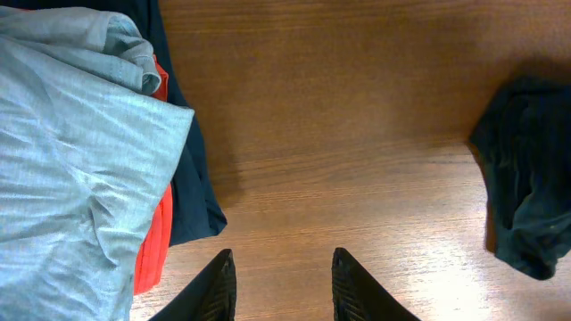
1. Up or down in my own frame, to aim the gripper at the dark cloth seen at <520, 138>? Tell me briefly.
It's down.
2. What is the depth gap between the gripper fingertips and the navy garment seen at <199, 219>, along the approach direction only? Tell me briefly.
About 16.6 centimeters, forward only.
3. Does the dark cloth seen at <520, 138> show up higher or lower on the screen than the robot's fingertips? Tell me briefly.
In the image, the dark cloth seen at <520, 138> appears higher than the robot's fingertips.
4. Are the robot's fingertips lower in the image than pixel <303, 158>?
Yes.
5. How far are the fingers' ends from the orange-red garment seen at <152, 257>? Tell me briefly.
The gap is 22.8 centimeters.
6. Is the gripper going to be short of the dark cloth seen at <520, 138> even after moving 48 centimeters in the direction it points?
No.
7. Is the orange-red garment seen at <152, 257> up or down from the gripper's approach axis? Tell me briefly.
It's down.
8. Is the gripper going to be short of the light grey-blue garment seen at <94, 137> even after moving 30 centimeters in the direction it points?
No.
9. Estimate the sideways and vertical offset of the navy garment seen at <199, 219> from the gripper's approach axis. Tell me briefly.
Move 8.8 centimeters left and 11.0 centimeters down.
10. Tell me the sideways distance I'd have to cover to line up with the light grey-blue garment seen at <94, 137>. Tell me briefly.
Approximately 13.2 centimeters left.
